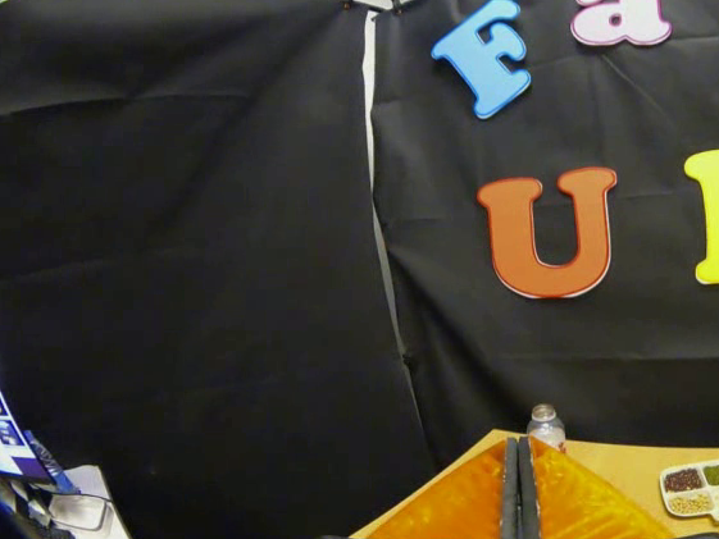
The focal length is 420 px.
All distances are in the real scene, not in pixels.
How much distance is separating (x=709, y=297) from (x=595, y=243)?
0.251m

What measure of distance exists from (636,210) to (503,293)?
0.349 m

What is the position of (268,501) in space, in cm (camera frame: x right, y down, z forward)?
(-29.7, 62.8, 86.4)

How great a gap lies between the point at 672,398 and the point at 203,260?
38.77 inches

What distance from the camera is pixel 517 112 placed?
31.71 inches

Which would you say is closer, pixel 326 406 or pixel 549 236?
pixel 549 236

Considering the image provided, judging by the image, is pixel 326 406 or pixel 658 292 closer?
pixel 658 292

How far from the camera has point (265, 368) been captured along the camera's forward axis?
0.909 meters

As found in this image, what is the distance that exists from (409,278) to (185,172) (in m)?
0.612

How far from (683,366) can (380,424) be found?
0.769m

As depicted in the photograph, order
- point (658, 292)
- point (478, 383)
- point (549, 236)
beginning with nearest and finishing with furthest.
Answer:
point (658, 292)
point (549, 236)
point (478, 383)

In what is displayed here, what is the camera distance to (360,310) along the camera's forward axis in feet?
3.384

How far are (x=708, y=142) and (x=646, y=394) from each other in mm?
562

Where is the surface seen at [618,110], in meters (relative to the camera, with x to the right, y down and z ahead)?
(0.483, -0.371, 0.633)

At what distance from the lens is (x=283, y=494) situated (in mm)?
884

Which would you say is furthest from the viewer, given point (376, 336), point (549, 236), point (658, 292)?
point (376, 336)

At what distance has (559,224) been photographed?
2.417 ft

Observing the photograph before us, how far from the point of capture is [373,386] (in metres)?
1.036

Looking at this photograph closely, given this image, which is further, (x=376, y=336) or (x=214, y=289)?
(x=376, y=336)

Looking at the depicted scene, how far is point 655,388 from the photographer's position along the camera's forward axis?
56.7cm

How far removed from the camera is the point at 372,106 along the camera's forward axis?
1.050 meters

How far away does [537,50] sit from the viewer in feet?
2.466

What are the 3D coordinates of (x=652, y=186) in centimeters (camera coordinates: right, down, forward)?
(52.1, -18.0, 58.8)
